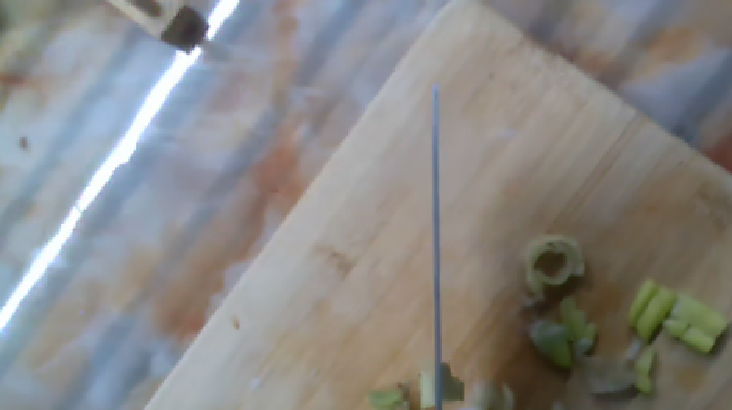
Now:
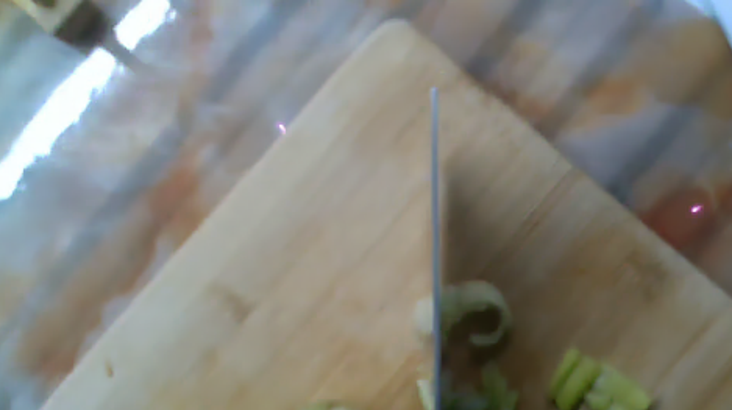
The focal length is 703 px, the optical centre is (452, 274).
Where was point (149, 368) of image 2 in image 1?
[268, 322]
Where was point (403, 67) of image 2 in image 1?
[473, 34]
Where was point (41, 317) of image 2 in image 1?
[171, 286]
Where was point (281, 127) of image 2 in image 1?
[365, 102]
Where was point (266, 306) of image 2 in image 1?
[365, 261]
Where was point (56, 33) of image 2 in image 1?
[162, 37]
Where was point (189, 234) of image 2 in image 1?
[292, 204]
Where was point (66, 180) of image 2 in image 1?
[182, 164]
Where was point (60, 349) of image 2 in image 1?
[189, 314]
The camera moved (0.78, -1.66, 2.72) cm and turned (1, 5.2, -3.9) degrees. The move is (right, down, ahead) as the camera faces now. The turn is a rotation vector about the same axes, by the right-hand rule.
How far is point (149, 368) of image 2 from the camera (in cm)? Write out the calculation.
Match in image 1: (268, 322)
Lens distortion: small
Without the rotation = (268, 322) rotated by (-1, -5.2, 3.9) degrees = (194, 321)
Disparity in y = 321 - 368 = -47 px
Pixels from centre = 321 - 274 = 47 px
Depth = (focal length * move down - pixels from centre * move ahead) / disparity = (703 * (-1.66) - 47 * 2.72) / (-47) = (-1166.98 - 127.84) / (-47) = -1294.82 / (-47) = 27.5 cm
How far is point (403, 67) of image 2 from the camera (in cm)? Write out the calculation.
Match in image 1: (473, 34)
Lens distortion: small
Without the rotation = (473, 34) rotated by (-1, -5.2, 3.9) degrees = (425, 47)
Disparity in x = 425 - 403 = 22 px
Pixels from centre = 425 - 452 = -27 px
Depth = (focal length * move right - pixels from centre * move ahead) / disparity = (703 * 0.78 - (-27) * 2.72) / 22 = (548.34 - (-73.44)) / 22 = 621.78 / 22 = 28.3 cm
